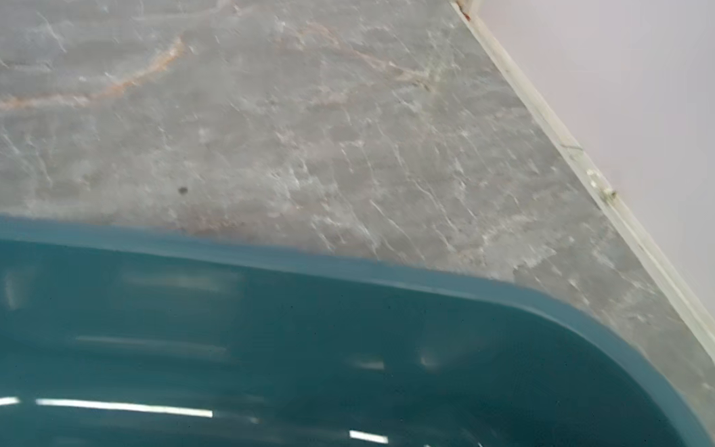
**Question:** Of the two, point (665, 271) and point (124, 272), which is closest to the camera?
**Answer:** point (124, 272)

**Question:** How far into the scene is point (405, 133), counting from the camera? I need it in centimetres. Round it. Leave out the unit.
**Answer:** 28

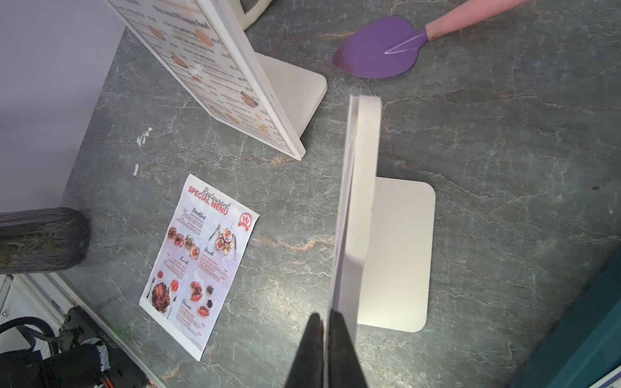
**Question:** Of the two, point (53, 29) and point (233, 320), which is closest to the camera?
**Answer:** point (233, 320)

**Question:** How far into the scene is point (431, 316), counting from the camera? I need it in centimetres. Round it. Leave out the unit.
**Answer:** 27

